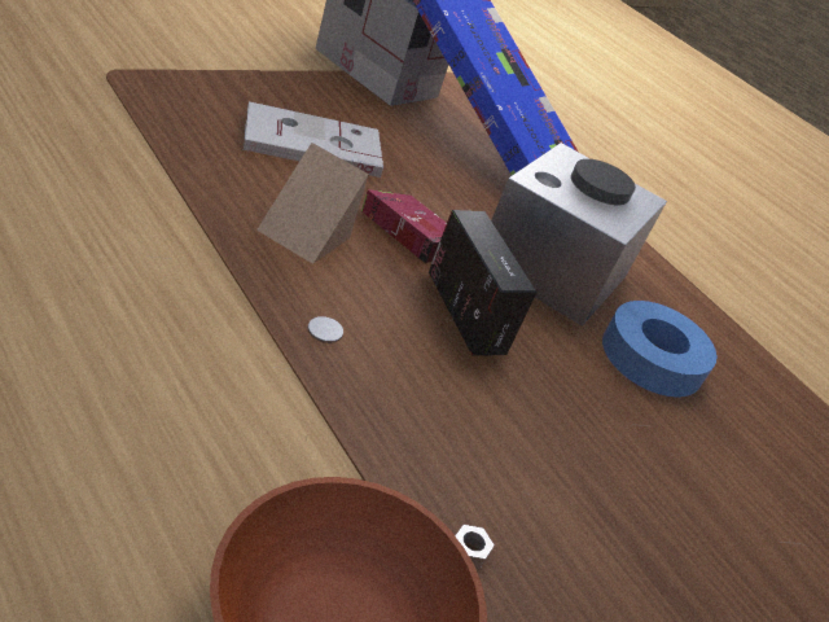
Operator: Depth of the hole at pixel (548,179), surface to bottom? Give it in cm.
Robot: about 0.5 cm
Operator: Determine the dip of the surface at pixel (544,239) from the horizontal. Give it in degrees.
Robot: about 90 deg
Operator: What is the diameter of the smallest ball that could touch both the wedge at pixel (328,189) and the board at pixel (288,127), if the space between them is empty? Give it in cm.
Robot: about 5.8 cm
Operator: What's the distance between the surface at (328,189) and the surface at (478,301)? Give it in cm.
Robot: about 11.7 cm
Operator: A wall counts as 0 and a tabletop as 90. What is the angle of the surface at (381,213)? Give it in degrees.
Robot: about 0 deg
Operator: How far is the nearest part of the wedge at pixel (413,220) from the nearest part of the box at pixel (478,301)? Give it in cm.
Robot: about 1.0 cm
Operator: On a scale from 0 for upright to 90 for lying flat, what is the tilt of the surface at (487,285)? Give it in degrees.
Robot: about 1 deg
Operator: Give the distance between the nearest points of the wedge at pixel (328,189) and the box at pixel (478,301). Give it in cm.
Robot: about 5.5 cm
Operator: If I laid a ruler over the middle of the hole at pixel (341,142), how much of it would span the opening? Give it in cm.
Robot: about 1.7 cm
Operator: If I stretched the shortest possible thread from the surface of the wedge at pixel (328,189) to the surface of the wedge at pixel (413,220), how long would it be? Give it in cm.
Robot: about 2.9 cm
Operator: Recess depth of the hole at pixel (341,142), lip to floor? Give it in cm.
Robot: about 0.4 cm
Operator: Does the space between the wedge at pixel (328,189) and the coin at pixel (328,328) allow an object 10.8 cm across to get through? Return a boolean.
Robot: false
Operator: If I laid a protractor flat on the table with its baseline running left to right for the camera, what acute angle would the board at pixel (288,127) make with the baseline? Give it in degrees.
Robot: about 6 deg
